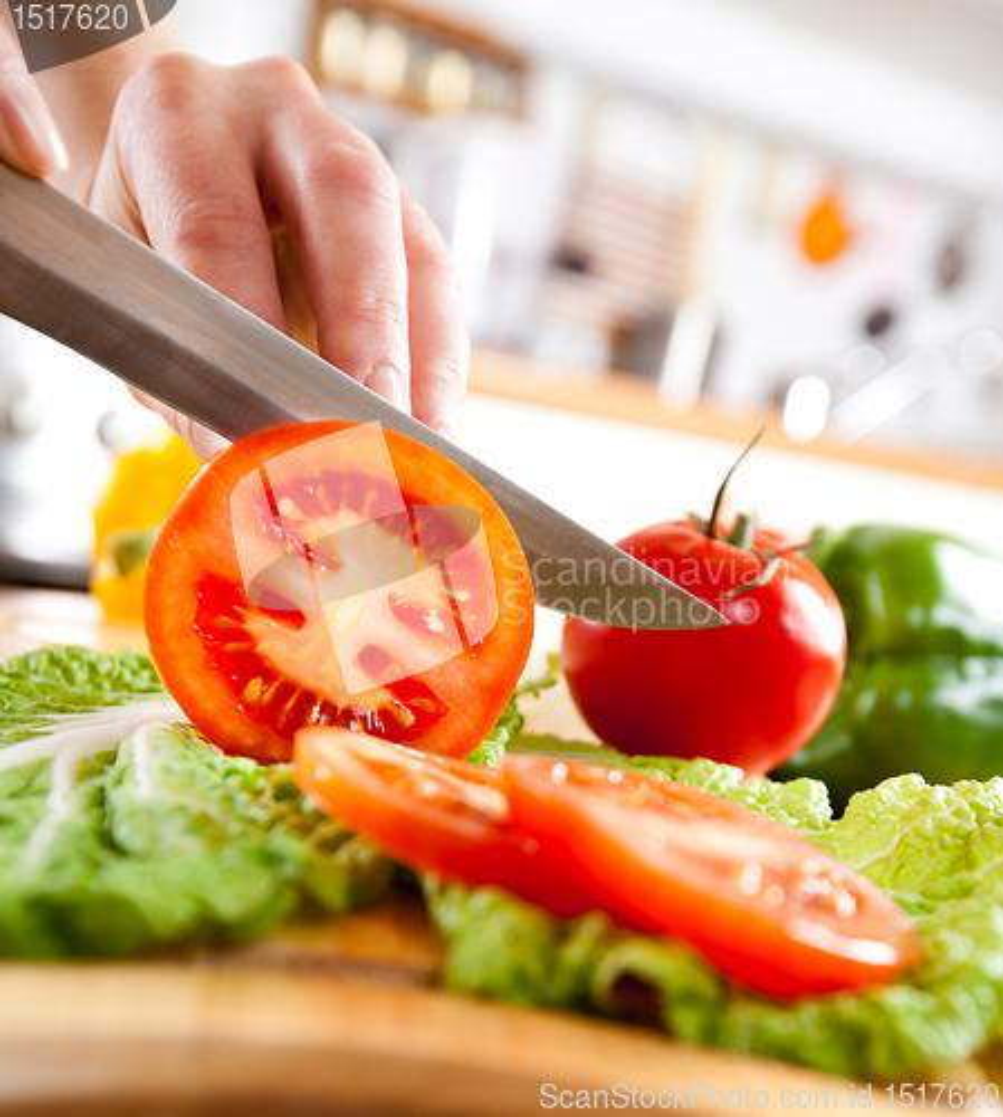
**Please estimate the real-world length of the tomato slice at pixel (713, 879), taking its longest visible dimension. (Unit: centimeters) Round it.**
7 centimeters

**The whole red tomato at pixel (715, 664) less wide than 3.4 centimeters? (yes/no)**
no

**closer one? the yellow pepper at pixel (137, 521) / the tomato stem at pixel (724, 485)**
the tomato stem

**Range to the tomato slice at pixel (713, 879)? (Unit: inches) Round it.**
9 inches

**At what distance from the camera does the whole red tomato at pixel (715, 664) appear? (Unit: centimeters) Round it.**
35 centimeters

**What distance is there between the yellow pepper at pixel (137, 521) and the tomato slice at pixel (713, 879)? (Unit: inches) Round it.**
13 inches

